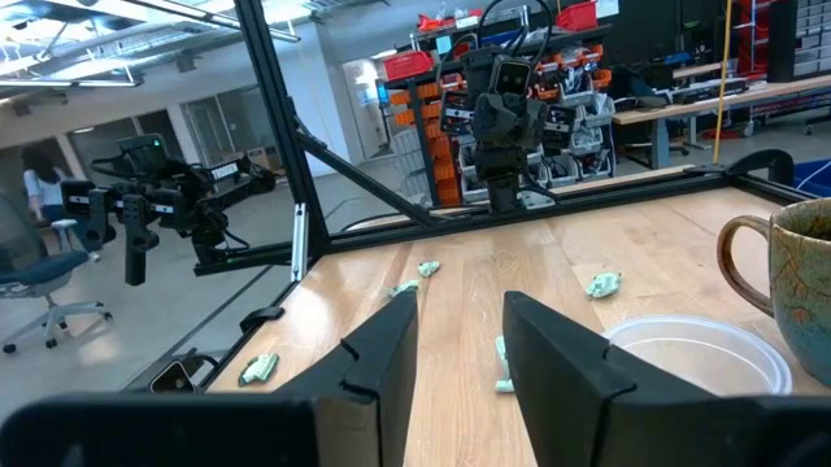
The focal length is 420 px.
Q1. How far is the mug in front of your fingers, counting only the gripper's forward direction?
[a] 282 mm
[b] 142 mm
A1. b

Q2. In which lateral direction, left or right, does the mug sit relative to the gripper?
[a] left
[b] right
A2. b

